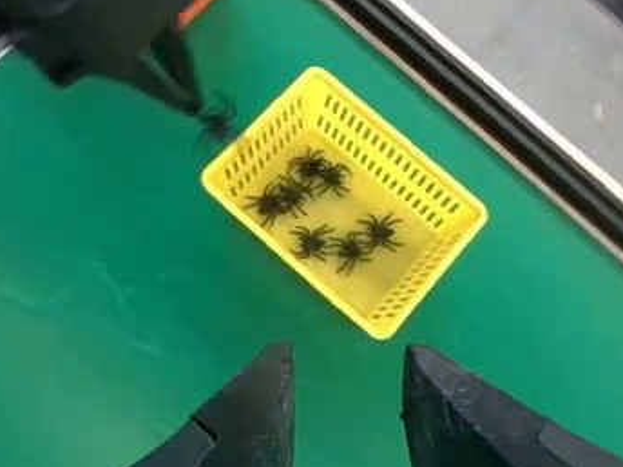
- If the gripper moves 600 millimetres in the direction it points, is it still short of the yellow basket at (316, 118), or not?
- No.
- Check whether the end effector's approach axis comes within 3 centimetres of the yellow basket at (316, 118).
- Yes.
